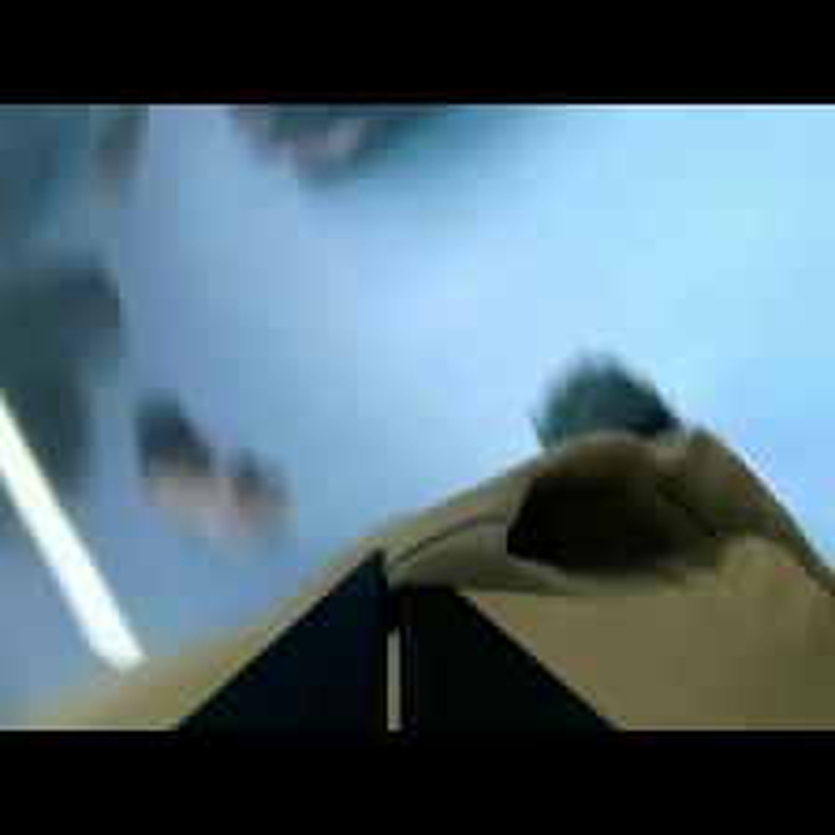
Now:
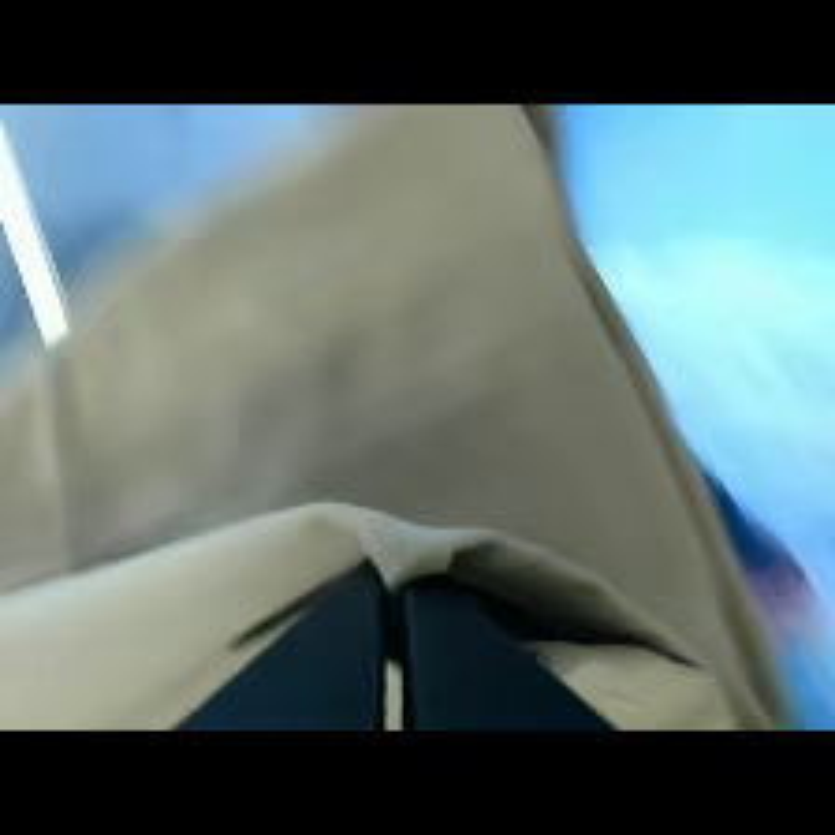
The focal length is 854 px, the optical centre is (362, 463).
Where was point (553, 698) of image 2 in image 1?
on the gripper
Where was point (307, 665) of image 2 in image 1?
on the gripper
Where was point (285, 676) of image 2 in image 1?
on the gripper
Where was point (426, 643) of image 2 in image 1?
on the gripper
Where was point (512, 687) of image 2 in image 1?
on the gripper
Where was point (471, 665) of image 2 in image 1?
on the gripper
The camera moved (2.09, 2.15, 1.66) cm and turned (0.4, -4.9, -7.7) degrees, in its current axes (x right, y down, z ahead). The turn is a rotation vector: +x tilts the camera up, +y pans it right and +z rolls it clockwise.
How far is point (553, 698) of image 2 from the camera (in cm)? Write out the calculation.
Same point in image 1: it moves with the camera, so can't triangulate
Depth by eye ≈ 10.7 cm
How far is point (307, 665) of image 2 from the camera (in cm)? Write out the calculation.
Same point in image 1: it moves with the camera, so can't triangulate
Depth by eye ≈ 11.5 cm
